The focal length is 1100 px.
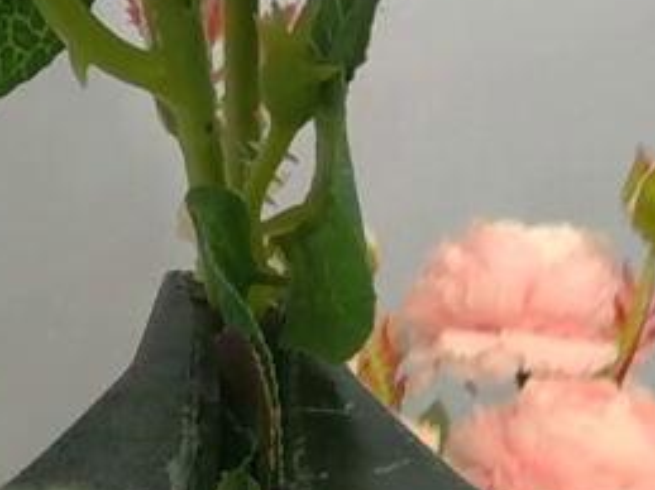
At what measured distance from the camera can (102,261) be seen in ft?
1.832

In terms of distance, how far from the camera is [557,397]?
30.8 cm

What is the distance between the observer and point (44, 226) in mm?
552

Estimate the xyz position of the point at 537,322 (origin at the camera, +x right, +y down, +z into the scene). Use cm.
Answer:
(6.0, 2.2, 32.3)

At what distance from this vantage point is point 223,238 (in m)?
0.112

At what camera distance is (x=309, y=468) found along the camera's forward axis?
84 mm

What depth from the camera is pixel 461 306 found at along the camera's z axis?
0.329m

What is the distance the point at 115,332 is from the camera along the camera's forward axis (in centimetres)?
58.2

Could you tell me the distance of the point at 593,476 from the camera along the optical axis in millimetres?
286

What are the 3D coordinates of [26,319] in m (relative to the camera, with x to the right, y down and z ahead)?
(-0.163, 0.040, 0.584)

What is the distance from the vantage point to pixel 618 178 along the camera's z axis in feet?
1.635

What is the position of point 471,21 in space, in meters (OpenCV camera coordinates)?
(0.061, -0.097, 0.471)

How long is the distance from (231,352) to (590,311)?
22.8 centimetres
